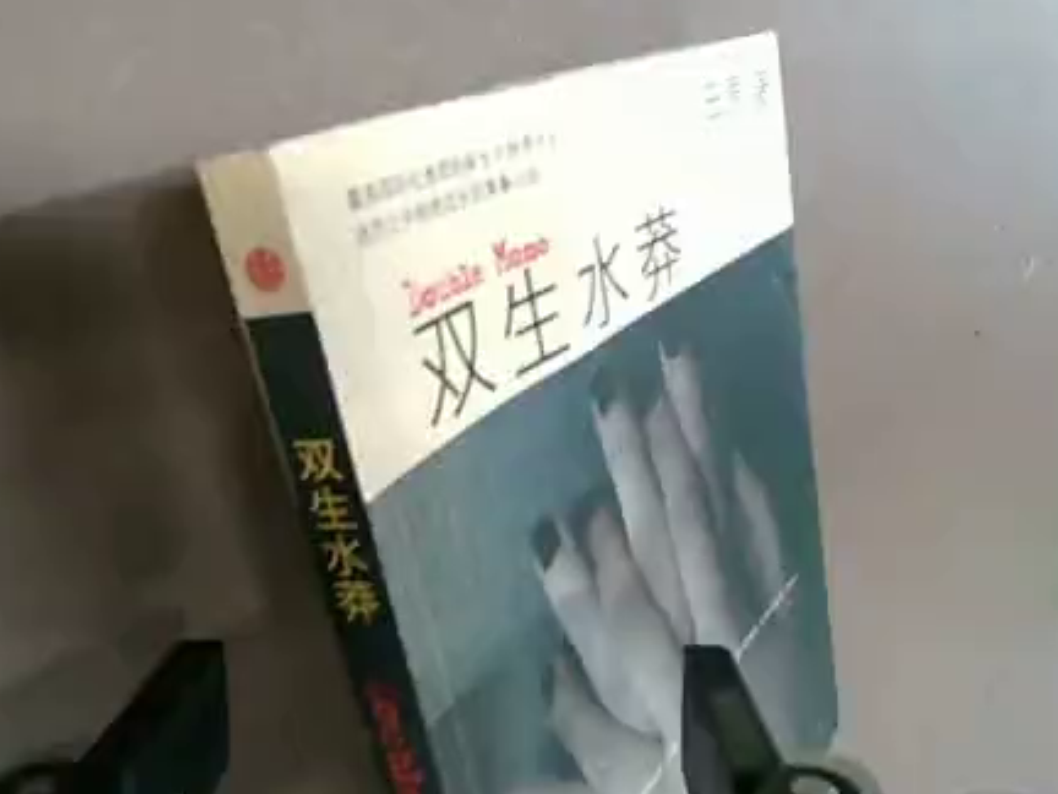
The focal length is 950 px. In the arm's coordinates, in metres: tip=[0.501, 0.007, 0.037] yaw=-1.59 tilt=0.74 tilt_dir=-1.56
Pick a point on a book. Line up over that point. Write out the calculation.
Book: at (517, 300)
Going straight down, the gripper lands at: (458, 672)
Error right in the image: about 0.016 m
Error up in the image: about 0.060 m
Image right, in the arm's axes = (cos(yaw), sin(yaw)) = (cos(-1.59), sin(-1.59)) = (-0.019, -1.000)
Image up, in the arm's axes = (-sin(yaw), cos(yaw)) = (1.000, -0.019)
Move = error right * image right + error up * image up = 0.016 * (-0.019, -1.000) + 0.060 * (1.000, -0.019) = (0.060, -0.017) m
Target = tip + move = (0.501, 0.007) + (0.060, -0.017) = (0.561, -0.010) m
Distance to move = sqrt(0.060^2 + (-0.017)^2) = 0.062 m
Already lined up (within 0.02 m)? 0.062 >= 0.02, so no
